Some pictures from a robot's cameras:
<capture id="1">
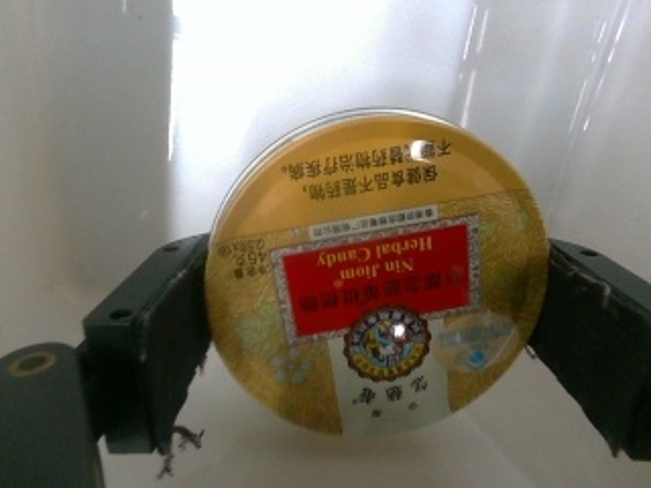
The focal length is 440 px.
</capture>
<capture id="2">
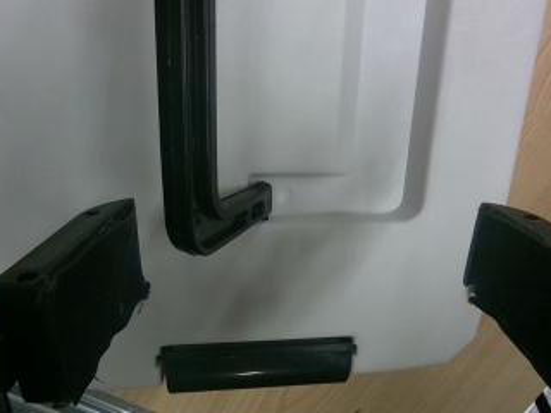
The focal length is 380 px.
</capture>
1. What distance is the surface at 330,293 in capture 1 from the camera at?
about 83 mm
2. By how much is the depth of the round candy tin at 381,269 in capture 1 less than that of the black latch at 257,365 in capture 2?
51 mm
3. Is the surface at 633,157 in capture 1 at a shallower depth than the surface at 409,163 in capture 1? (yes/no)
no
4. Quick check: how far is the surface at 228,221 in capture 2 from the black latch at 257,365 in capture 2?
about 66 mm
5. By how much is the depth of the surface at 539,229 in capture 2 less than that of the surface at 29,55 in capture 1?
40 mm
